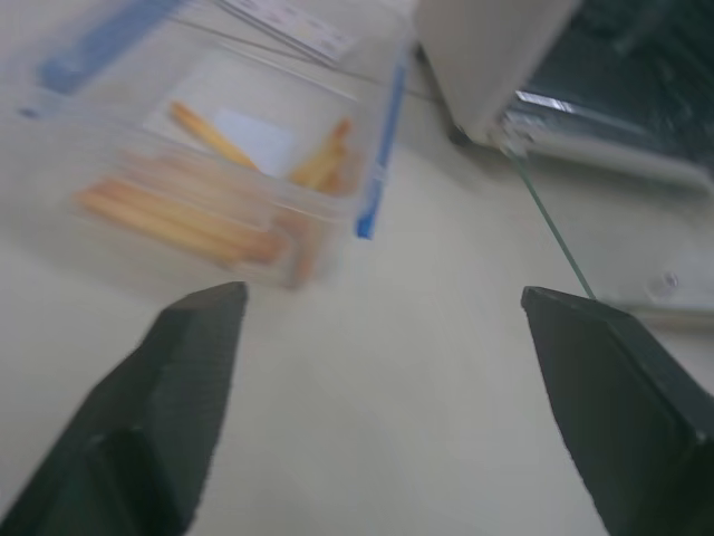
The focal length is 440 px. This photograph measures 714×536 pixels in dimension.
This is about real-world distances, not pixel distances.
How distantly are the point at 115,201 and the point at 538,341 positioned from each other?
0.587 feet

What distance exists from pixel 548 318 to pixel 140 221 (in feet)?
0.55

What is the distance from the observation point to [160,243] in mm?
184

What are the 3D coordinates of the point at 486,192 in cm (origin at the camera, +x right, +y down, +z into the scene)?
(8.0, -4.7, 27.0)

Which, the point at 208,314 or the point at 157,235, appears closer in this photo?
the point at 208,314

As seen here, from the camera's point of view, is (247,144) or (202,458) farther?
(247,144)

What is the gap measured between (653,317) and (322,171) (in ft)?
0.67

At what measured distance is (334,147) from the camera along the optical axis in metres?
0.26

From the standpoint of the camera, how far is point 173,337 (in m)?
0.07

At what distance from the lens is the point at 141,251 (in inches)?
7.03

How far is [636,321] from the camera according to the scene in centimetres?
7.3

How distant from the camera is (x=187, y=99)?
251 mm

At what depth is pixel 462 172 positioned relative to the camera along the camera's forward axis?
0.27 meters

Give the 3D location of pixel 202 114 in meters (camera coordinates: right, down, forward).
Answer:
(-0.087, -0.088, 0.248)

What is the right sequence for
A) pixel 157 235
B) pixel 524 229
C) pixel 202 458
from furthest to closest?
pixel 524 229
pixel 157 235
pixel 202 458

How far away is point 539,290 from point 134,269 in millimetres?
149

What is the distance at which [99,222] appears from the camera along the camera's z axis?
0.18 metres
